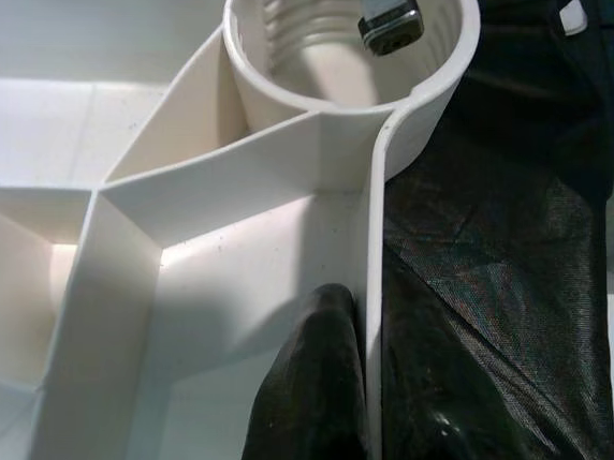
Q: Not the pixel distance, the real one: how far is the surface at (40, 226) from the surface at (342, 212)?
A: 0.091 m
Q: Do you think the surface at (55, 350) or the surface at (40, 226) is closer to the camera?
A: the surface at (55, 350)
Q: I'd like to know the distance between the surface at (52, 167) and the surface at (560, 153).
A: 0.168 m
